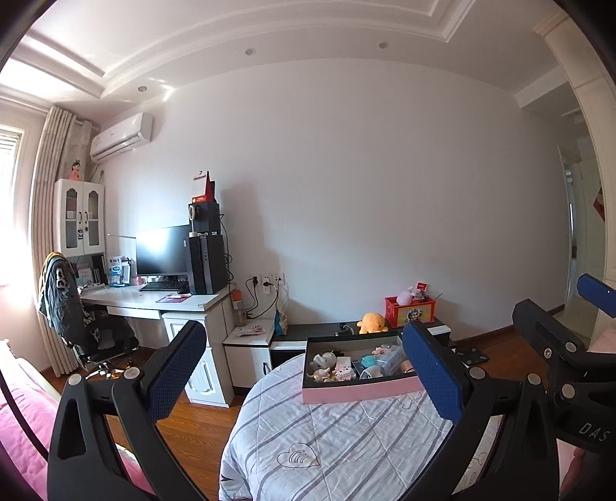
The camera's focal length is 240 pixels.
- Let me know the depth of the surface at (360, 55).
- around 1.466 meters
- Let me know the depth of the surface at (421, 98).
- around 1.535 meters
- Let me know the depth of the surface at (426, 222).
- around 1.611 meters
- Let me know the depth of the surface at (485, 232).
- around 1.584 meters
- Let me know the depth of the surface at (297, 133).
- around 1.621 meters
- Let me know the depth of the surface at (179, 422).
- around 1.032 meters
